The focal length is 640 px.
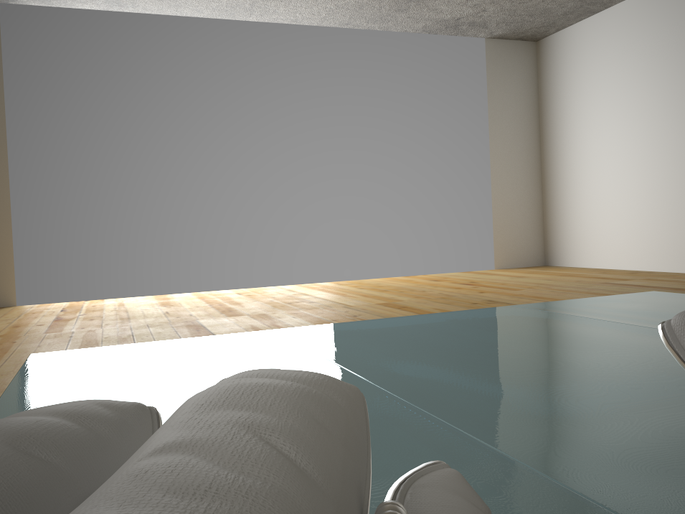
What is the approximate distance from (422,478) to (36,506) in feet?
0.84

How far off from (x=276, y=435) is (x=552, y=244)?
22.8 ft

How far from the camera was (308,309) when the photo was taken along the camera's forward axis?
13.2 ft

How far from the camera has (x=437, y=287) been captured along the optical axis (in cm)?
507

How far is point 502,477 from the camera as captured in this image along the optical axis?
1.22 meters

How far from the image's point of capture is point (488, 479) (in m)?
1.21

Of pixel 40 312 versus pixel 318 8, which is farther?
pixel 318 8

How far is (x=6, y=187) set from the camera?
5151 mm

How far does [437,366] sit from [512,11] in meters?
4.68

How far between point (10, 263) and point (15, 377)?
10.5ft

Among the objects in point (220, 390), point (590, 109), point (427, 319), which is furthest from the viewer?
point (590, 109)

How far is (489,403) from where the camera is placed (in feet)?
5.66

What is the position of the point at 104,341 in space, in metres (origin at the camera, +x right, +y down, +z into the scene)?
(-1.17, 0.41, 3.13)

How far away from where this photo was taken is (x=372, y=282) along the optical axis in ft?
19.2

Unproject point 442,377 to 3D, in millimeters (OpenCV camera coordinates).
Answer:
(322, 385, 2046)

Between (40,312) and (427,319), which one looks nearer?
(427,319)

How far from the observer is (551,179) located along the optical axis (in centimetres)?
679

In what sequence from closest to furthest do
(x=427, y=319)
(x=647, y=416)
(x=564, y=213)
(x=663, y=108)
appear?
(x=647, y=416)
(x=427, y=319)
(x=663, y=108)
(x=564, y=213)

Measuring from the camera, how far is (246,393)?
0.36 m

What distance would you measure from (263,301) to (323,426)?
435 cm

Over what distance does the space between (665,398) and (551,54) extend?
5.73 meters

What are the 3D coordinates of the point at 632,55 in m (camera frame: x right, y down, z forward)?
(2.60, -1.81, 5.66)

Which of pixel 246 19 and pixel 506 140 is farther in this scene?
pixel 506 140
